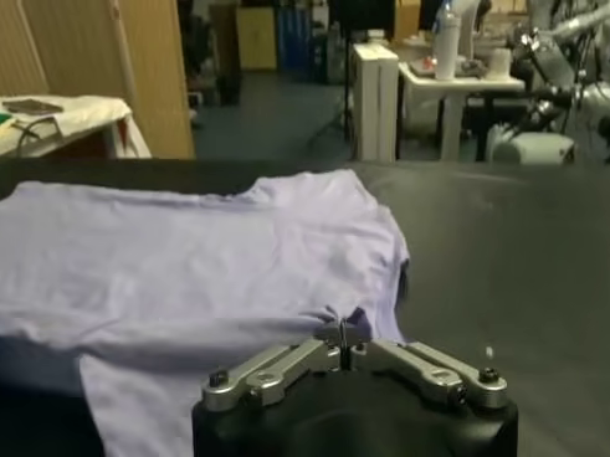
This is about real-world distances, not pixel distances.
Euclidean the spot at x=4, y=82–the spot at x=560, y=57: 3.1 m
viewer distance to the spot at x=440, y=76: 1.4 m
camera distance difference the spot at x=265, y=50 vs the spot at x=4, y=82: 5.5 m
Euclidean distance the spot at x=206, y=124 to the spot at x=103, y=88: 2.0 m
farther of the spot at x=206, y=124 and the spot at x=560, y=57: the spot at x=206, y=124
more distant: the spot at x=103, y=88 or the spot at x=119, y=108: the spot at x=103, y=88
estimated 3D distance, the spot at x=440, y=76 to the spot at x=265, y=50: 7.0 m
